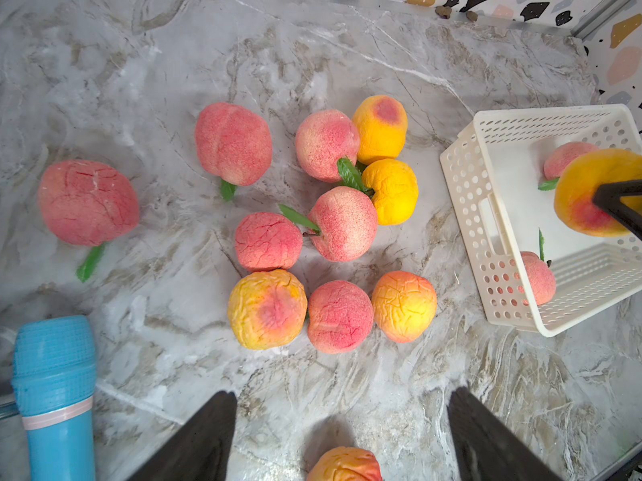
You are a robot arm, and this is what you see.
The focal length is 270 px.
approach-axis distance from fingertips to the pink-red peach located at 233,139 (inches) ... 8
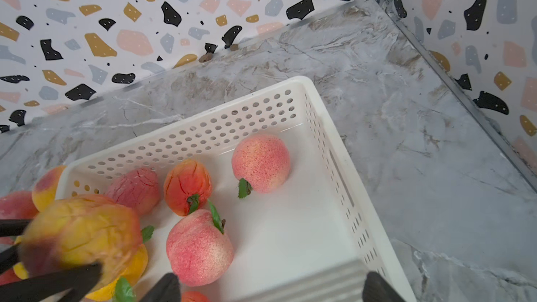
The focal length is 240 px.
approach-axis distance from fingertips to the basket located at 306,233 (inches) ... 6
